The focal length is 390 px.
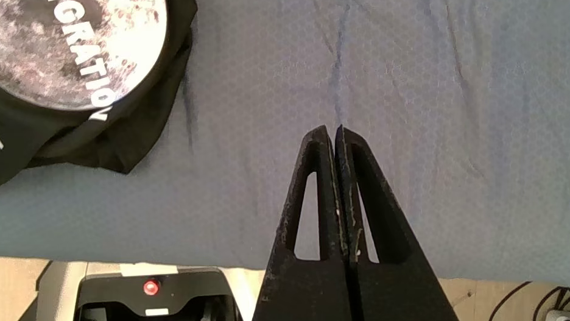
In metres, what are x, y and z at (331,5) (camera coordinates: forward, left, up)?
(0.319, -0.039, 0.129)

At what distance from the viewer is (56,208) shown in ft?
1.167

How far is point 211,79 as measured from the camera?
0.332 m

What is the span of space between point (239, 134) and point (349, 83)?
0.339 ft

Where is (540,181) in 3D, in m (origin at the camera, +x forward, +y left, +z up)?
(0.327, -0.219, -0.018)

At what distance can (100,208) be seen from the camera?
356 mm

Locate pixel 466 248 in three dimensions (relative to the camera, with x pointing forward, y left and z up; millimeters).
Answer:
(349, -163, -80)

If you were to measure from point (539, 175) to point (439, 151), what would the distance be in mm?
90

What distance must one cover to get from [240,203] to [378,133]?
13.5cm

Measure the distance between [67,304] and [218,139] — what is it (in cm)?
61.6

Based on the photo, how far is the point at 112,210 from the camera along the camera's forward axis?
0.357 metres

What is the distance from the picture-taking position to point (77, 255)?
0.380 meters

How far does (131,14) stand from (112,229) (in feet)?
0.634

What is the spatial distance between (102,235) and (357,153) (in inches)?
12.65

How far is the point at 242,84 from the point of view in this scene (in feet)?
1.087

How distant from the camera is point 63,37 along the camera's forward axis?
10.82 inches

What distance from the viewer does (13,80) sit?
0.910 ft

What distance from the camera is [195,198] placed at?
35.1 cm
